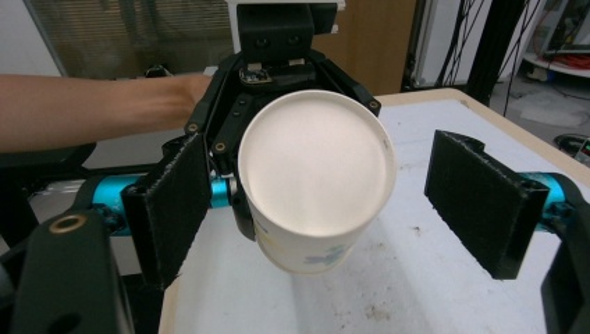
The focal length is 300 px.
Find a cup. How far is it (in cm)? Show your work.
Pixel: (316, 159)
Edges: (246, 131), (369, 222)
Span in the image = sqrt((369 - 246)^2 + (222 - 131)^2) = 153 px
Actual span: about 5.5 cm
Depth = focal length * actual span / span in the image = 300 * 5.5 / 153 = 10.8 cm
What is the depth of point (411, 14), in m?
1.759
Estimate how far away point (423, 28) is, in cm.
188.4
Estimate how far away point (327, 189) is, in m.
0.115
